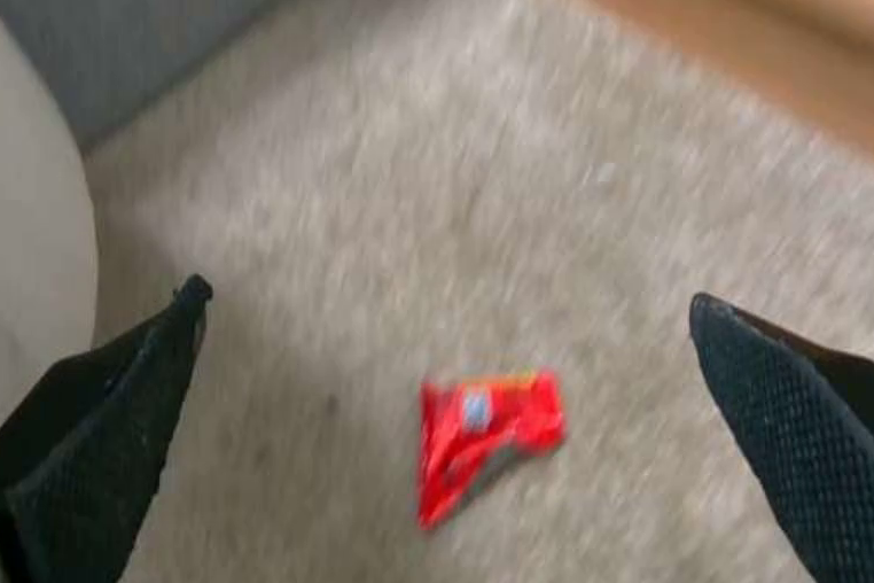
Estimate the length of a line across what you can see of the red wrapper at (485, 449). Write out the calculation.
Real size ≈ 6.7 cm
Edges: (420, 457), (561, 441)
Size in the image = √((561 − 420)² + (457 − 441)²) = 142 px
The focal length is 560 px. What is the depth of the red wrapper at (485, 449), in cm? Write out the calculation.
Depth = focal length × real size ÷ size in the image = 560 × 6.7 ÷ 142 = 26.4 cm
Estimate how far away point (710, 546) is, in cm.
23.8
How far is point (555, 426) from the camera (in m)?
0.262
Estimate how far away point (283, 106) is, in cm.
39.9
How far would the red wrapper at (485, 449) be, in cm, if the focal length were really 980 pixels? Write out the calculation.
Depth = focal length × real size ÷ size in the image = 980 × 6.7 ÷ 142 = 46.2 cm
